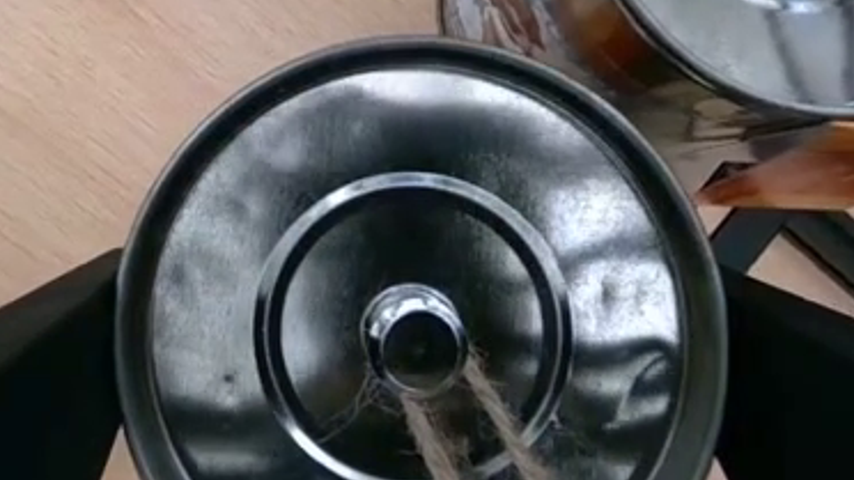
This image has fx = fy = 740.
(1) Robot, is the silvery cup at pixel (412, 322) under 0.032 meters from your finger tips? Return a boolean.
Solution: True
